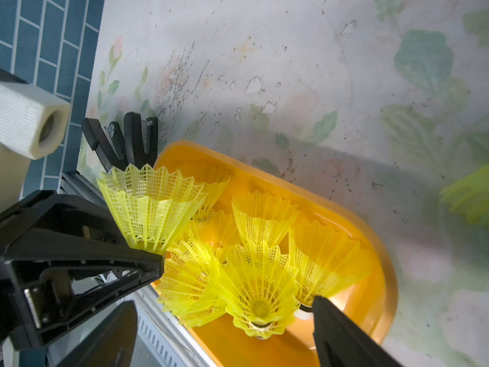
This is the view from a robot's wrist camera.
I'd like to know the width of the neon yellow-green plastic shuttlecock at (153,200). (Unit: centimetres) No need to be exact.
6 cm.
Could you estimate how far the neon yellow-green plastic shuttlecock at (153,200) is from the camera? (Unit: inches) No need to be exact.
5 in.
